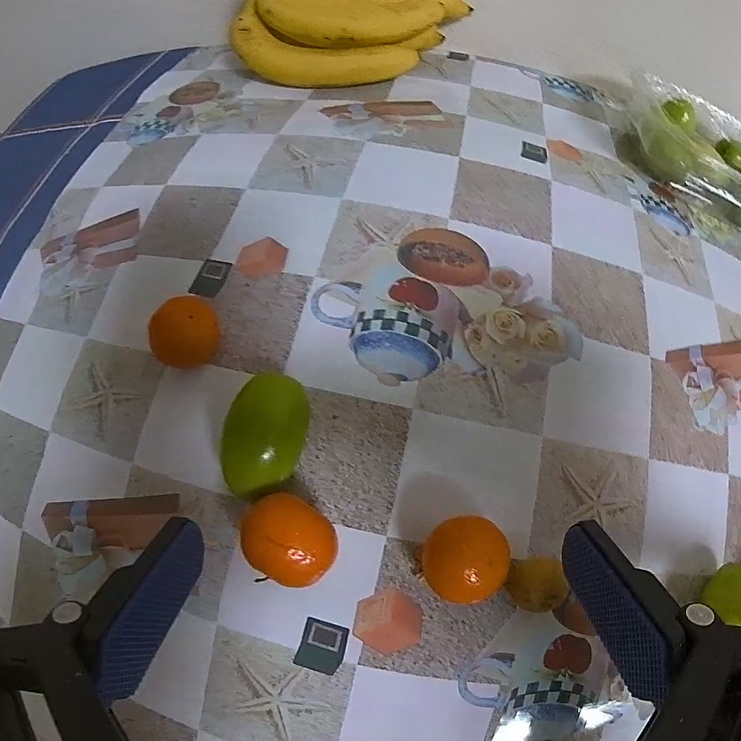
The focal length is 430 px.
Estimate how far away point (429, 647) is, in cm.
17.0
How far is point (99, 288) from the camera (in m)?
0.23
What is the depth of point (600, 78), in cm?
31.9
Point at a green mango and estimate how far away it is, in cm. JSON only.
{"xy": [267, 417], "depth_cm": 17.4}
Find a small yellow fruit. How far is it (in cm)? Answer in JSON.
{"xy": [538, 586], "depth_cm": 16.0}
